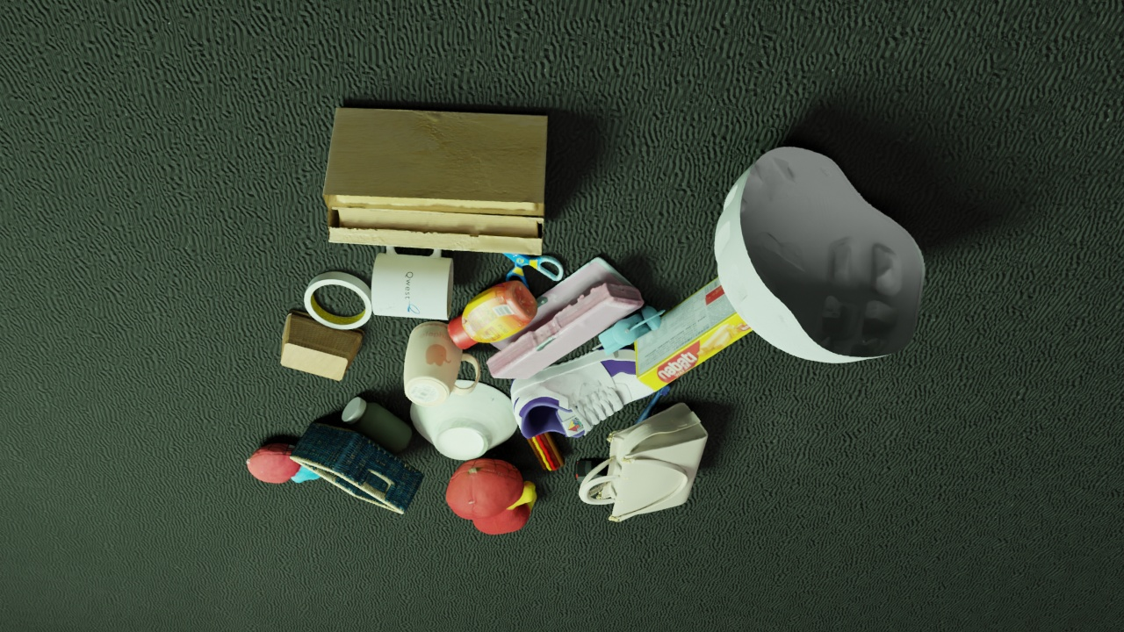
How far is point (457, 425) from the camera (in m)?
1.27
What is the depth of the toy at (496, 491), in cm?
135.6
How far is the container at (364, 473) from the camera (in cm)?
128.3
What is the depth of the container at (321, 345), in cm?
117.1
